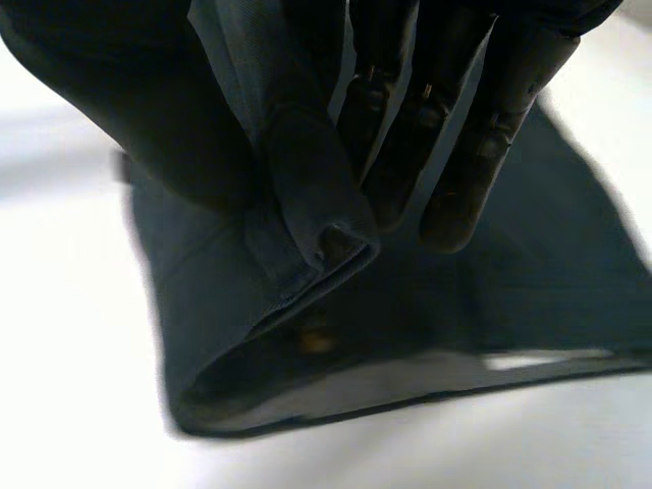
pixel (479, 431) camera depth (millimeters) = 334
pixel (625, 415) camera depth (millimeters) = 344
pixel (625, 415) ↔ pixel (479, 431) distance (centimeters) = 13.1
